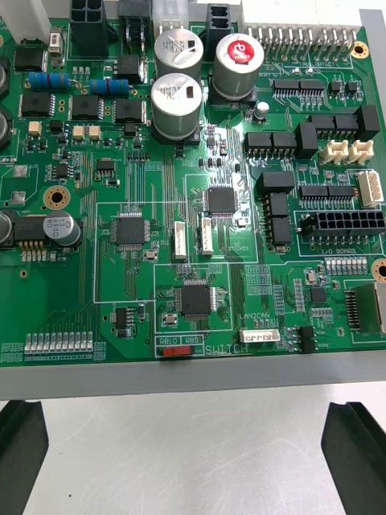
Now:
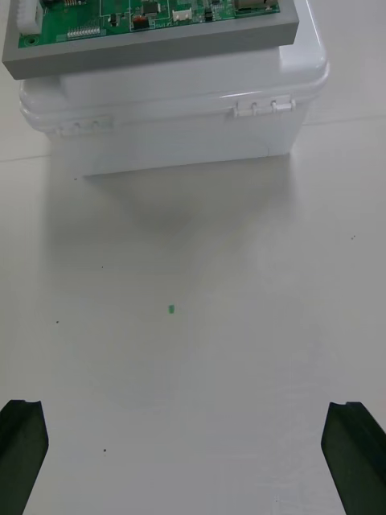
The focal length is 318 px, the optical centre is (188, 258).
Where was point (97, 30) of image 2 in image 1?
[88, 343]
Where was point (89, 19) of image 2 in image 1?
[72, 310]
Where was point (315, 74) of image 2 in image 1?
out of view
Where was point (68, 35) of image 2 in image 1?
[27, 348]
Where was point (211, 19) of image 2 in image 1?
[310, 346]
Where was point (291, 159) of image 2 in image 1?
hidden
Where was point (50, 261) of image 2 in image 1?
out of view
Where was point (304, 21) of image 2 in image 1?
out of view
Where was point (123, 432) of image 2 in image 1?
out of view
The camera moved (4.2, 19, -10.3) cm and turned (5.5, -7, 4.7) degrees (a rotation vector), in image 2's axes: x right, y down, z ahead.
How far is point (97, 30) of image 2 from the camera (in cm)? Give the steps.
In image 1: (88, 343)
Lens distortion: too large to triangulate
Depth by eye ≈ 20.5 cm
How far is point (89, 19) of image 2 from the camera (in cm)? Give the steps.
In image 1: (72, 310)
Lens distortion: small
With the camera's turn undone = (72, 310) rotated by (-5.5, 7, -4.7) degrees = (118, 347)
Disparity in y = 347 - 19 = 328 px
Pixels from centre = 347 - 258 = 89 px
Depth = (focal length · move down - pixels from centre · move ahead) / disparity = (318 · 19 - 89 · (-10.3)) / 328 = (6042 - (-916.7)) / 328 = 6958.7 / 328 = 21.2 cm
